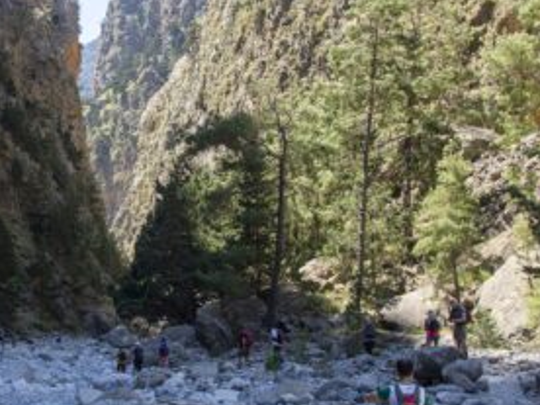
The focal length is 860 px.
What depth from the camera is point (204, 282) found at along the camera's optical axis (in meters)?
33.9

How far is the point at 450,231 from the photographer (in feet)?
107

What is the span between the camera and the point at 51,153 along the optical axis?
175 ft

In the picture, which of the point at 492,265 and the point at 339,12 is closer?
the point at 492,265

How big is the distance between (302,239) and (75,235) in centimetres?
1326

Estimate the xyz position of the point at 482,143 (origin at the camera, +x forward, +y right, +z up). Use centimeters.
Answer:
(4481, 1027, 291)

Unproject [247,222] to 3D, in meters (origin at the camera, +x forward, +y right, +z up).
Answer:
(34.60, -0.93, -0.78)

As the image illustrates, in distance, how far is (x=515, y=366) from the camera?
2048 cm

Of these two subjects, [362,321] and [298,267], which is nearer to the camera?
[362,321]

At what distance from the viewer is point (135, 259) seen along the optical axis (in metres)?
38.3

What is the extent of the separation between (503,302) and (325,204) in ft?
43.5

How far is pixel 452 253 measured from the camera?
33.0 meters

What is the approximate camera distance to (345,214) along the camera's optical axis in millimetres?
38843

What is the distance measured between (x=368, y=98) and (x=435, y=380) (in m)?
17.9

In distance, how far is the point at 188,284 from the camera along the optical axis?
119 feet

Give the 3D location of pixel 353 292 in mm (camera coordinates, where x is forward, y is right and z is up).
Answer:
(35984, 3266, -3637)

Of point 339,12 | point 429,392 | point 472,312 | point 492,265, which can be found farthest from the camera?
point 339,12

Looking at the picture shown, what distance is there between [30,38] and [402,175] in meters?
30.4

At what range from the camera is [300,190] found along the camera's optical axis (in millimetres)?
41558

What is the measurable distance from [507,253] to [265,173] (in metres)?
10.0

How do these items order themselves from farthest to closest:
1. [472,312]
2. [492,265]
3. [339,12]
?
[339,12] > [492,265] > [472,312]

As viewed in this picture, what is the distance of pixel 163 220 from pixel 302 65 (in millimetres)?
38326
